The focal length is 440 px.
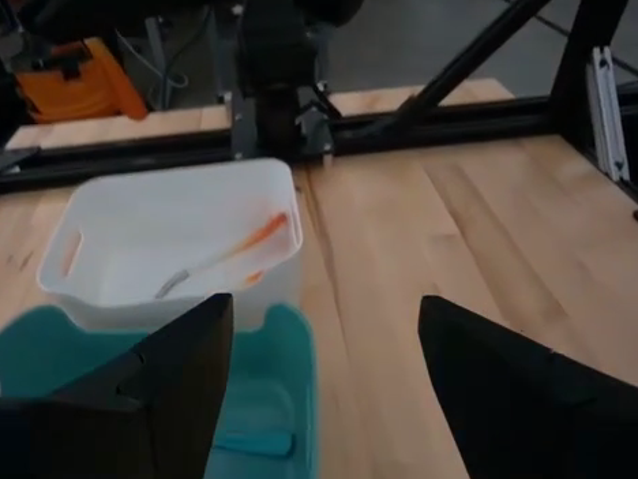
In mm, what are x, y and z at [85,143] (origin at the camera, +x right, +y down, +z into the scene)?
(-312, -127, 570)

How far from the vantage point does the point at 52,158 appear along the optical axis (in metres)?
0.549

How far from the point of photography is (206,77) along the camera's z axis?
115.66 inches

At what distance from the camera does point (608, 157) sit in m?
0.509

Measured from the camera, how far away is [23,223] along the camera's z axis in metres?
0.472

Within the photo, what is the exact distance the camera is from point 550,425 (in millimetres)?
64

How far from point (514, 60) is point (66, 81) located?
2.486 metres

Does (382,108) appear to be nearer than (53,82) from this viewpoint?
Yes

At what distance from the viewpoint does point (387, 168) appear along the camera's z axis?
535 mm

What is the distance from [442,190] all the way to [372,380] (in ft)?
0.841

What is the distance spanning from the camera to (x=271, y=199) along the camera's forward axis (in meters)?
0.418

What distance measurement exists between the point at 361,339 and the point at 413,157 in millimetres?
285

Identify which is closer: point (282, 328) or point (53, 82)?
point (282, 328)

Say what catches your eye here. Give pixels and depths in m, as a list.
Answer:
- white tray [180,232]: 0.423 m

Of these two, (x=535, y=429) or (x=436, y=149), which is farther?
(x=436, y=149)

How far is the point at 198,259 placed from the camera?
41.0cm

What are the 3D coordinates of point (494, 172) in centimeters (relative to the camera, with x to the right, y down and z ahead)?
(20.2, -7.7, 52.2)

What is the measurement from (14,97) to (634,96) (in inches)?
116.06
